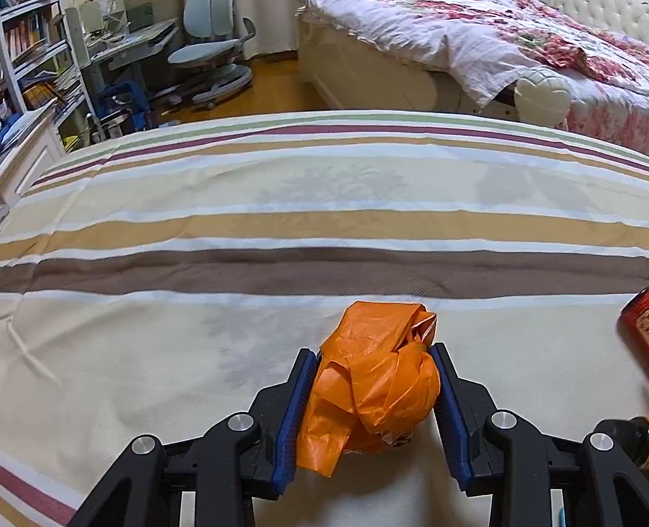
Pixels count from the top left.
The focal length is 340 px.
From the viewpoint of this photo, the surface at (x=312, y=307) is 151 millimeters away.
Between the surface at (x=327, y=387) and the surface at (x=503, y=286), the object deeper in the scene is the surface at (x=503, y=286).
Seen from the camera, of the surface at (x=206, y=44) and the surface at (x=451, y=444) the further one is the surface at (x=206, y=44).
The surface at (x=193, y=98) appears at a camera distance of 1832 millimeters.
The direct distance between the surface at (x=206, y=44) and the surface at (x=590, y=265) works out to 2339 millimeters.
distance from the surface at (x=193, y=98) to the surface at (x=327, y=387) is roughly 2214 millimeters
